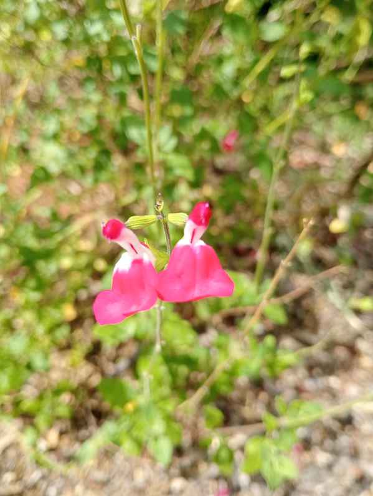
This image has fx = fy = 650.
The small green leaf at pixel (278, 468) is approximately 0.011 m in width.
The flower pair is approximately 0.033 m in width.
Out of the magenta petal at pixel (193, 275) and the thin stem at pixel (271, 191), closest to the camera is the magenta petal.
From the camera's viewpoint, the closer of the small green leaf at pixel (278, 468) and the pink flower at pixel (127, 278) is the pink flower.
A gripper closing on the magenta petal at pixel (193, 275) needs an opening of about 0.017 m.
